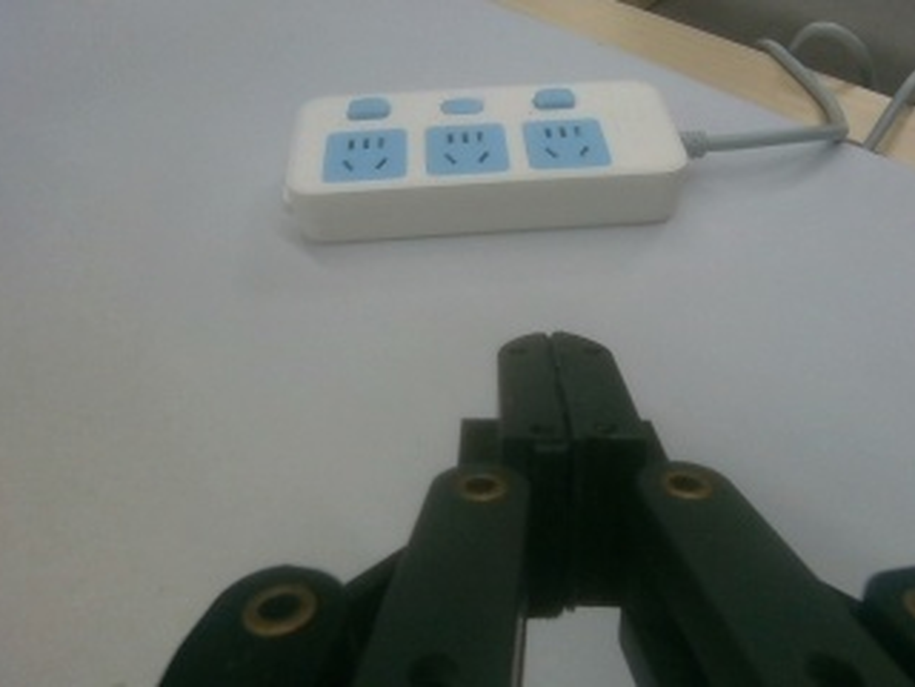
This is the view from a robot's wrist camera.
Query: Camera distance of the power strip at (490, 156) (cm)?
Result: About 25.7cm.
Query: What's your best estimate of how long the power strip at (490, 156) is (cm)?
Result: About 16.4cm.
